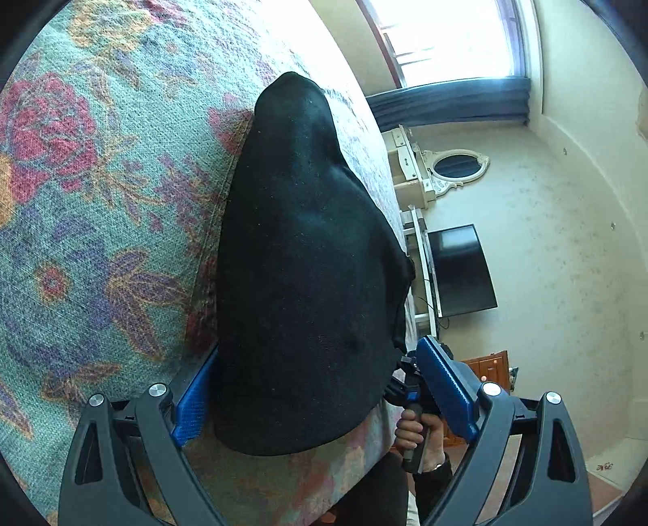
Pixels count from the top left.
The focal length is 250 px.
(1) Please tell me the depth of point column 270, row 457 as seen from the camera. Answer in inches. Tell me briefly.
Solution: I'd estimate 4.7 inches.
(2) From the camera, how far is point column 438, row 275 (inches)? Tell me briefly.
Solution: I'd say 77.0 inches.
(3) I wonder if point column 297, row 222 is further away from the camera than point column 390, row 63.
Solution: Nope.
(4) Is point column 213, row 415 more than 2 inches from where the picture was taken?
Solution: Yep.
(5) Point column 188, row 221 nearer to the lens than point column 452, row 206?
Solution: Yep.
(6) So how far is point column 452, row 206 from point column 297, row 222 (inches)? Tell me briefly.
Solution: Close to 109.9 inches.
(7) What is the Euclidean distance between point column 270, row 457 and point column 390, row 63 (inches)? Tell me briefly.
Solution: Straight line: 132.9 inches.
